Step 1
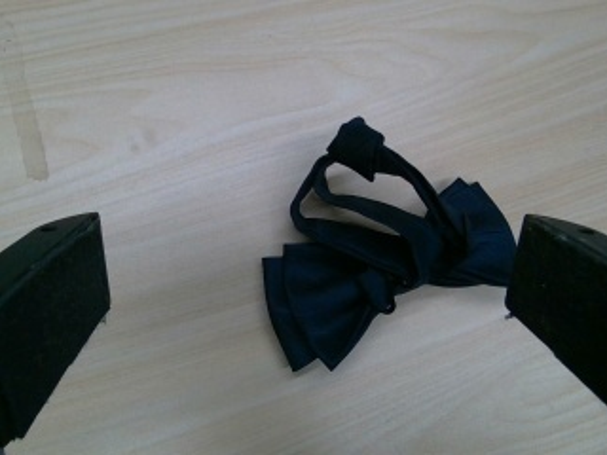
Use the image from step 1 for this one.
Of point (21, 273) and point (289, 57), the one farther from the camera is point (289, 57).
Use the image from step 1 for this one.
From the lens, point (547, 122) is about 22.2 cm away.
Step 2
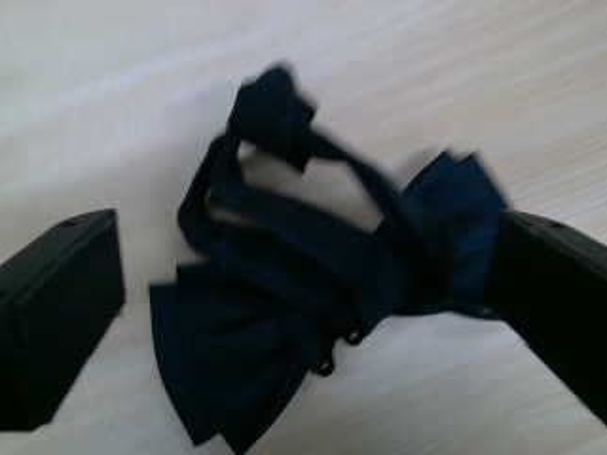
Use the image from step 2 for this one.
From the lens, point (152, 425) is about 12.3 cm away.
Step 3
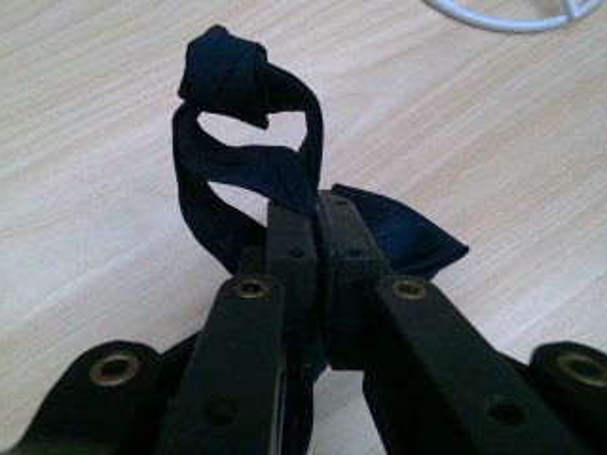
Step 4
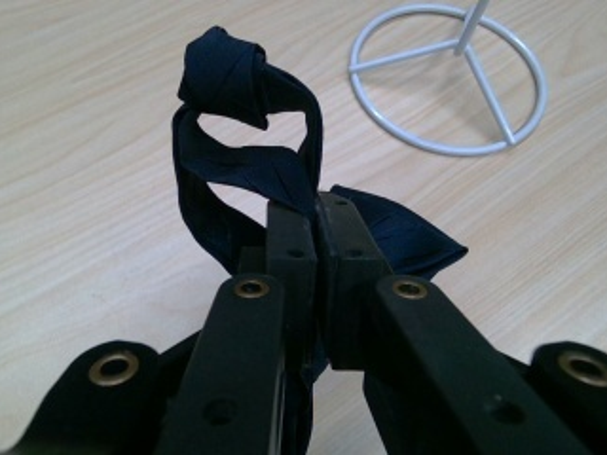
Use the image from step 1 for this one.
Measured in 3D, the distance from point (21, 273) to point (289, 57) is 17.7 cm.
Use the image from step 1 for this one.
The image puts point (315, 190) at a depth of 18.1 cm.
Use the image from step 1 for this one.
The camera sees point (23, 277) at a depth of 6.3 cm.
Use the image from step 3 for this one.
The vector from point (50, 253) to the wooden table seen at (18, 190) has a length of 3.5 cm.
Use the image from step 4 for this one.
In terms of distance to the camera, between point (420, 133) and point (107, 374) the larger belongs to point (420, 133).
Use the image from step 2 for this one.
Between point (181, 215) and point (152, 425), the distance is 6.5 cm.
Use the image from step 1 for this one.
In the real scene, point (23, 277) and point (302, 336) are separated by 12.3 cm, point to point.
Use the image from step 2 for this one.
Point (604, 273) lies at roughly 7.2 cm from the camera.
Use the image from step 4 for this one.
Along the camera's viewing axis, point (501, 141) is 27.5 cm out.
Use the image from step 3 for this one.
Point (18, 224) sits 17.6 cm from the camera.
